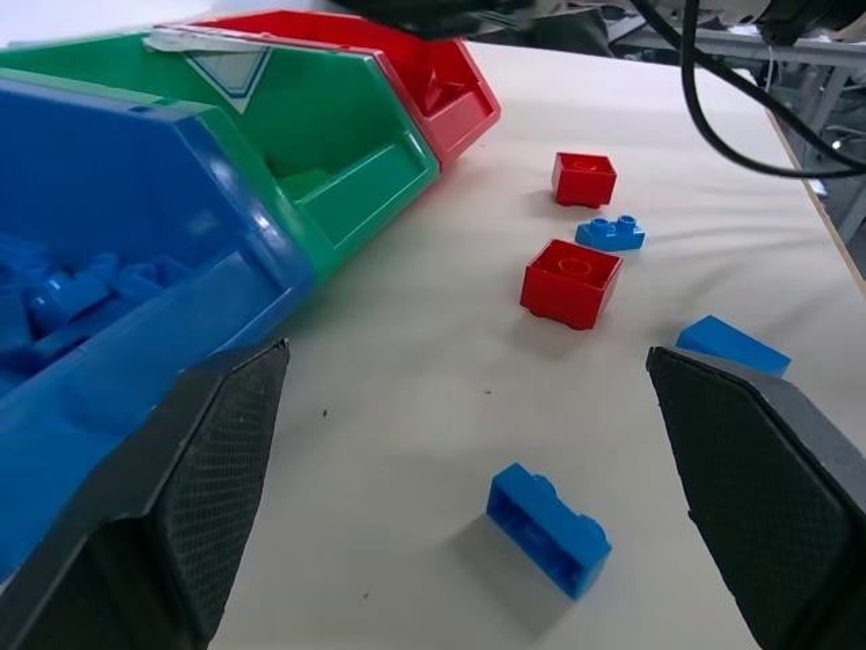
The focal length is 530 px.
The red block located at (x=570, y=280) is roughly 1.4 inches across.
